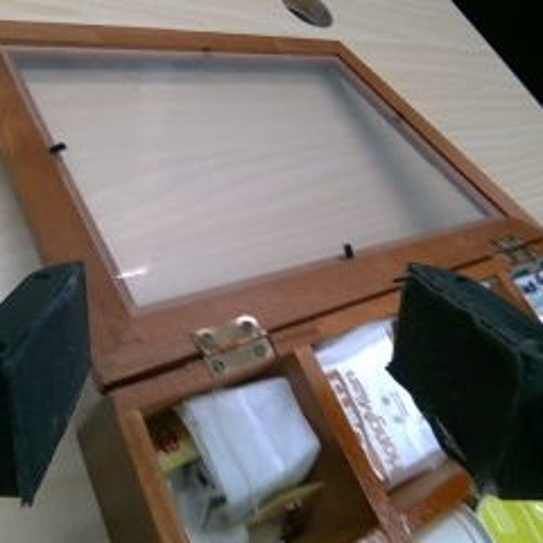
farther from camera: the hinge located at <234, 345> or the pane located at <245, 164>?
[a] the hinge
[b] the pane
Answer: b
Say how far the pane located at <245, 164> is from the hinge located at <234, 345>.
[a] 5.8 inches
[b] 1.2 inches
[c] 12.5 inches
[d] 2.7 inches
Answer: a
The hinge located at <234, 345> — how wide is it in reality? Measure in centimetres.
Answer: 1.4 centimetres
